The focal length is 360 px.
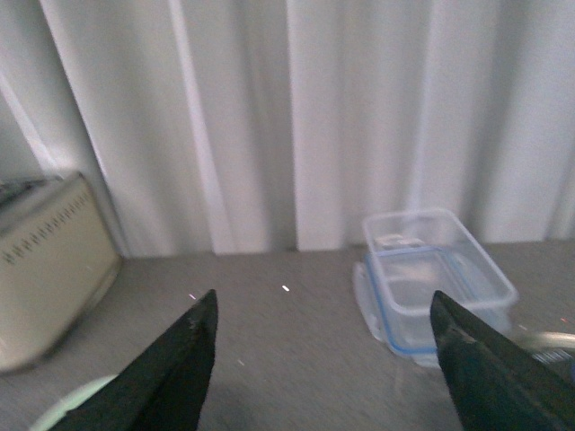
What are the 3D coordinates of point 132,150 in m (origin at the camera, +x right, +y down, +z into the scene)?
(-0.228, -0.102, 0.524)

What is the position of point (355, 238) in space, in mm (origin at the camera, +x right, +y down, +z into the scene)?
(111, 30, 589)

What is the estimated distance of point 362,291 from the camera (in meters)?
0.480

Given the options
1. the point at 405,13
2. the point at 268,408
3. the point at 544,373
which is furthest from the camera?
the point at 405,13

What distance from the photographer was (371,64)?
1.491 ft

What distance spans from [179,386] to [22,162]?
0.644 m

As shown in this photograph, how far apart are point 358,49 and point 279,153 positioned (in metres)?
0.175

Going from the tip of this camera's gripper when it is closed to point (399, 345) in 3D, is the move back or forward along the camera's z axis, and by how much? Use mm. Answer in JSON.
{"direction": "forward", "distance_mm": 292}

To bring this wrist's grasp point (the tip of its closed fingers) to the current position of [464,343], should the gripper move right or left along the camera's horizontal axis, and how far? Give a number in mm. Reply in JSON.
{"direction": "right", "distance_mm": 33}

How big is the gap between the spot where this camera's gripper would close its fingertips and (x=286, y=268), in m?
0.456

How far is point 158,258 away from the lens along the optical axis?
61.2 cm

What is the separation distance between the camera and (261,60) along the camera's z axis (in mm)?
458

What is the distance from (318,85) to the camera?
0.458 meters

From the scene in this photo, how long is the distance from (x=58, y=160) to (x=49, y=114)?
0.220 feet

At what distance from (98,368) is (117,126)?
1.047ft

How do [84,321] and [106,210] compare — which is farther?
[106,210]

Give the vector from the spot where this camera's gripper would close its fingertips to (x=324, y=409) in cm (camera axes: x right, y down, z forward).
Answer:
(2.8, 16.3, 24.7)

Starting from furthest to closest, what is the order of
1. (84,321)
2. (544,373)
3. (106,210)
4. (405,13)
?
(106,210) → (84,321) → (405,13) → (544,373)

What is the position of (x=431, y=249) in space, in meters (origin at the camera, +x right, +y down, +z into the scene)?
(0.221, 0.045, 0.548)

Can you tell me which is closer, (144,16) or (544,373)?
(544,373)

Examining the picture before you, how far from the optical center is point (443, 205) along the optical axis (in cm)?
53.8

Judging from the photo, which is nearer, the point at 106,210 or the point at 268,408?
the point at 268,408

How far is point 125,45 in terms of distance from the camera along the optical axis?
0.454m

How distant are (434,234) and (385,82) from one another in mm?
243

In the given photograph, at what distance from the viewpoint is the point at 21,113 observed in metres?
0.502

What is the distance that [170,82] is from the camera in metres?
0.477

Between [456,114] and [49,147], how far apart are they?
1.891ft
